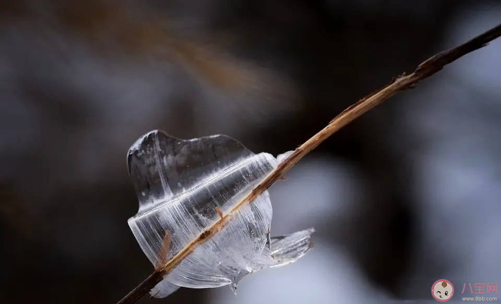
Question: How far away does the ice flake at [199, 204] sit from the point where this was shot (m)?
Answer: Approx. 0.126 meters.

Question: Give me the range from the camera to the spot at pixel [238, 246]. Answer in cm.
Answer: Approx. 12.2 centimeters.

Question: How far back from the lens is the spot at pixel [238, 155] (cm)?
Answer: Approx. 13.6 centimeters.

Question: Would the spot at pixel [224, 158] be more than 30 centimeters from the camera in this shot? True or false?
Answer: False.

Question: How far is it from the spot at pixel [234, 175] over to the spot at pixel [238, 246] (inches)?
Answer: Approx. 0.7 inches.

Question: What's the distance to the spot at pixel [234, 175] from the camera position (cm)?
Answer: Approx. 12.9 centimeters.

